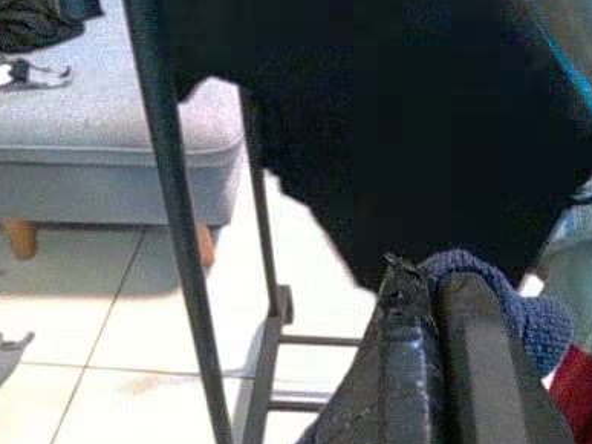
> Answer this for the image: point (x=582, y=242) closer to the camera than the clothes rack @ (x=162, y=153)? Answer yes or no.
Yes.
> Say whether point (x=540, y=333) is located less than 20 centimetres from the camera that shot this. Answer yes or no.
Yes.
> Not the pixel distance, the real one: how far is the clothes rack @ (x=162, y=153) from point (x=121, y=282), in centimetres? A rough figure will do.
About 73 centimetres.
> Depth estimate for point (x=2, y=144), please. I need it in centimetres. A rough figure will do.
About 90 centimetres.
